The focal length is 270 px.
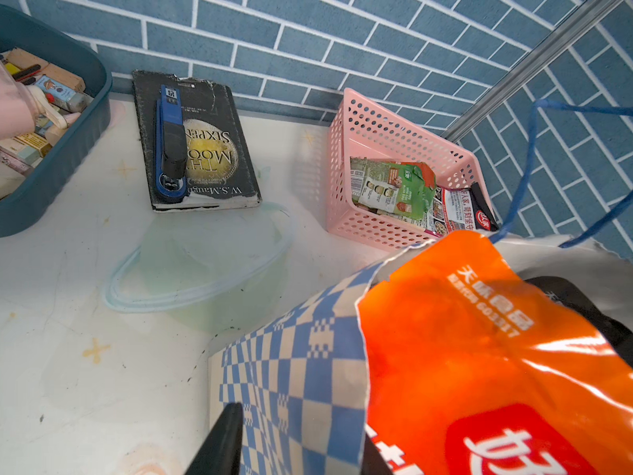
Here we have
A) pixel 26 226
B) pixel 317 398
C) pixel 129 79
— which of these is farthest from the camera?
pixel 129 79

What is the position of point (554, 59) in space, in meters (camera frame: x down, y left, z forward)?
(-0.347, -0.490, 0.641)

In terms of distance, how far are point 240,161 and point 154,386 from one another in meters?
0.30

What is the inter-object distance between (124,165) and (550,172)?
835mm

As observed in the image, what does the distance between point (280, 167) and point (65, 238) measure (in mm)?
311

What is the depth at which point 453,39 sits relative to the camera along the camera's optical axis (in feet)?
1.77

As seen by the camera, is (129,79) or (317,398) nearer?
(317,398)

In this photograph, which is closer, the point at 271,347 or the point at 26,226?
the point at 271,347

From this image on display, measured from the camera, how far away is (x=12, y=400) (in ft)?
0.65

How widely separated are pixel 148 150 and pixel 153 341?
0.23m

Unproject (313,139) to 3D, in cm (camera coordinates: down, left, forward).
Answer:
(-17.9, 1.0, 53.7)

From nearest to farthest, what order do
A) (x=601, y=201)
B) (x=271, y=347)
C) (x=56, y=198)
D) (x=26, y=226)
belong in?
1. (x=271, y=347)
2. (x=26, y=226)
3. (x=56, y=198)
4. (x=601, y=201)

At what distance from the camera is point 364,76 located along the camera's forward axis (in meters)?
0.54

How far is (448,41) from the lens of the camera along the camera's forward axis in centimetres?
54.2

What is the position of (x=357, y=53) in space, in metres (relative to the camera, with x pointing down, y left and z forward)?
(-0.296, -0.066, 0.488)

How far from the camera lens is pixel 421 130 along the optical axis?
1.896ft

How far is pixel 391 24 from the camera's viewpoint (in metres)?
0.47

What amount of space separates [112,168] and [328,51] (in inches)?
14.77

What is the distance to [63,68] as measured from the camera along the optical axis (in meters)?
0.31

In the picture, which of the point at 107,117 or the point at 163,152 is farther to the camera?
the point at 107,117

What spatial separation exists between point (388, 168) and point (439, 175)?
0.21 metres

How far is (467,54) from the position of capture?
58.3 cm

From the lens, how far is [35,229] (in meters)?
0.26
